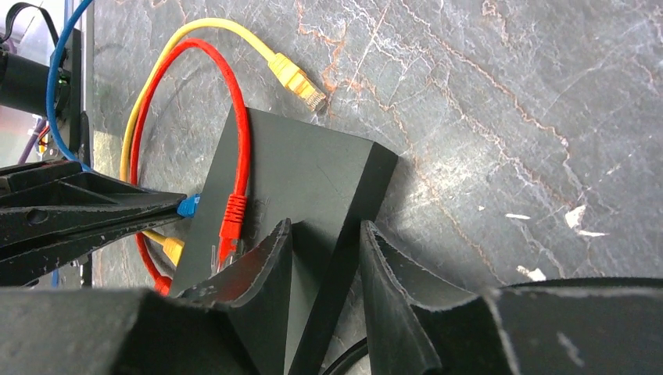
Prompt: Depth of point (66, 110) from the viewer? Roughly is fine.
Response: 41 cm

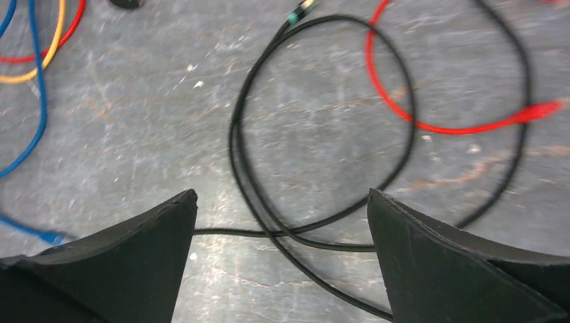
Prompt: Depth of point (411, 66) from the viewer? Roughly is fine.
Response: 32 cm

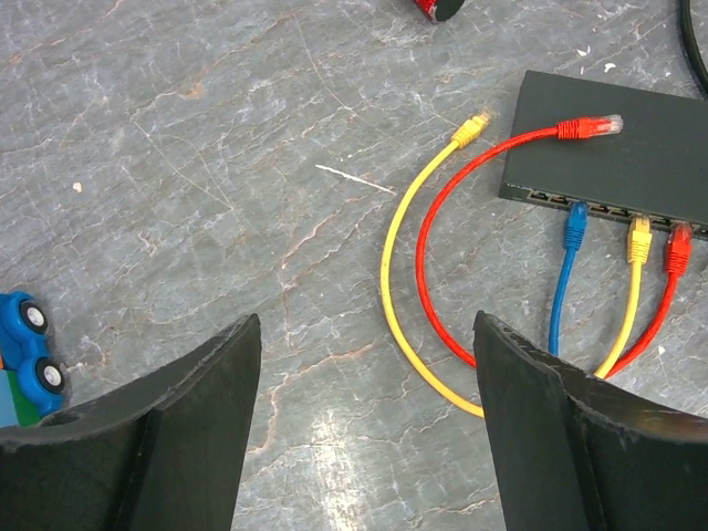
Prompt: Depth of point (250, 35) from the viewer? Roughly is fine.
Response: 43 cm

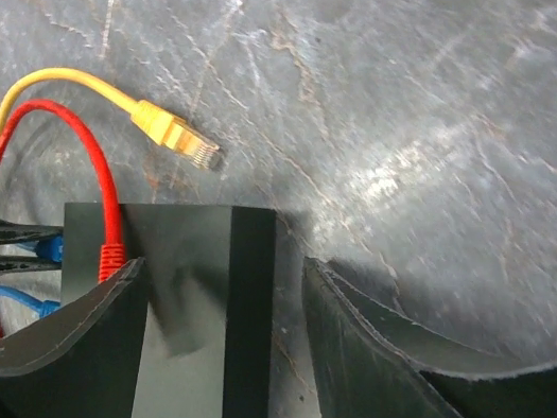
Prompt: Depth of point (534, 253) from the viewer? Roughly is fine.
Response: 12 cm

